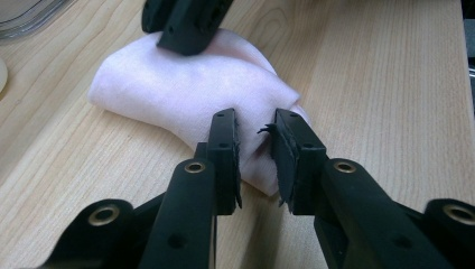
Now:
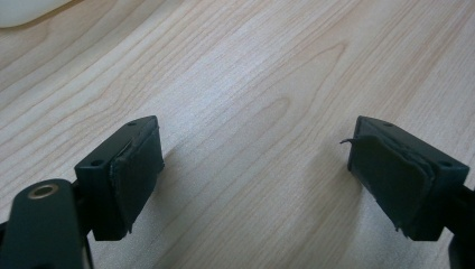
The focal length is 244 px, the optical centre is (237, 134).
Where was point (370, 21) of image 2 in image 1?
out of view
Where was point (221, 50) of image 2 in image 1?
out of view
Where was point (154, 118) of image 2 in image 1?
on the gripper
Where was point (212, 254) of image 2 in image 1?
out of view
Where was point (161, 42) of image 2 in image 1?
out of view
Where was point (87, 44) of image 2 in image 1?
out of view
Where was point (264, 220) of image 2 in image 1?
out of view
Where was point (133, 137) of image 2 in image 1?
on the gripper
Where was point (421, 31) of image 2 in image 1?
out of view
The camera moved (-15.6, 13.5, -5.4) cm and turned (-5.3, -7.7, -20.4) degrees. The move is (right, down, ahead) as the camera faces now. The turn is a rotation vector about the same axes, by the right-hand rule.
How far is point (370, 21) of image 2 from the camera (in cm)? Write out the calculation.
Match in image 1: out of view, so can't triangulate
Depth by eye ≈ 13.7 cm
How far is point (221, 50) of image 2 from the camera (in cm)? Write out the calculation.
Match in image 1: out of view, so can't triangulate
Depth by eye ≈ 12.7 cm
